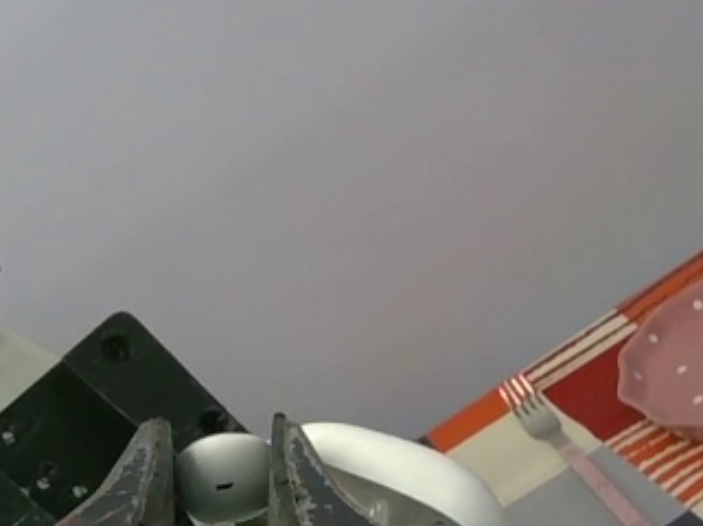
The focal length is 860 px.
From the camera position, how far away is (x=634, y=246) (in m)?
0.79

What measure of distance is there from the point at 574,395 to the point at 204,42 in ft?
1.28

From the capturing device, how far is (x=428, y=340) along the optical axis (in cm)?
74.6

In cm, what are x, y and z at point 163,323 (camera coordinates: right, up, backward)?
(-15.2, -4.8, -67.8)

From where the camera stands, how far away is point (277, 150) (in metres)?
0.69

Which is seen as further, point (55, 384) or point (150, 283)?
point (150, 283)

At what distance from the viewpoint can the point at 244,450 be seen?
0.448 ft

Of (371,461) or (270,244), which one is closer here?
(371,461)

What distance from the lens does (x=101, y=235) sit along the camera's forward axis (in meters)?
0.66

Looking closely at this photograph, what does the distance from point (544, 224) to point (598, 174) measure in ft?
0.21

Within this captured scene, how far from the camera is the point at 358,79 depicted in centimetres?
70.2

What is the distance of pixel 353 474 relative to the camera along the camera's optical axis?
144 millimetres

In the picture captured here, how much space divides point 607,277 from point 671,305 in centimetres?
11.7

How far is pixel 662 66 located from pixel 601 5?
78 millimetres

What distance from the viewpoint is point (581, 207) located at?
0.77 m

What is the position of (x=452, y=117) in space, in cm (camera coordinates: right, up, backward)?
(8.0, 11.8, -72.9)

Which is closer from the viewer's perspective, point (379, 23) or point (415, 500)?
point (415, 500)

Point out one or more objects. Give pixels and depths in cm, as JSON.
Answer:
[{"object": "white earbud", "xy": [226, 478], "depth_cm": 13.5}, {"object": "fork", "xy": [581, 461], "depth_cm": 59.5}]
